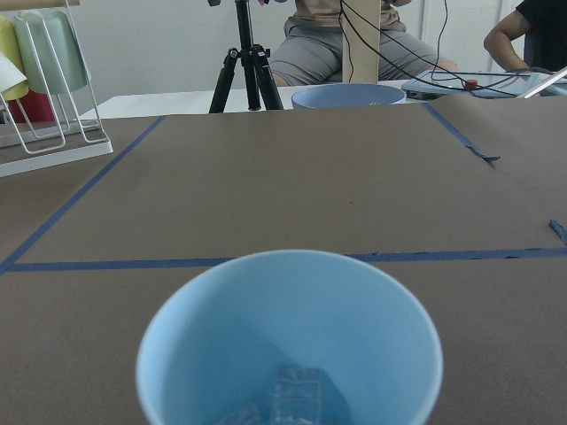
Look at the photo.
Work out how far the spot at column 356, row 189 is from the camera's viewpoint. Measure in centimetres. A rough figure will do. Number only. 37
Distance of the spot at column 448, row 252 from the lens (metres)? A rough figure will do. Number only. 0.28
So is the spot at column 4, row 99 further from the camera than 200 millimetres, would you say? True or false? true
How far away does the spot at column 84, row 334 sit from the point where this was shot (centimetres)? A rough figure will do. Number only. 23
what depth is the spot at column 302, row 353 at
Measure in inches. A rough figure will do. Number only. 7
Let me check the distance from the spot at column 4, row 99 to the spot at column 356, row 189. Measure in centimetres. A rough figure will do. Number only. 42
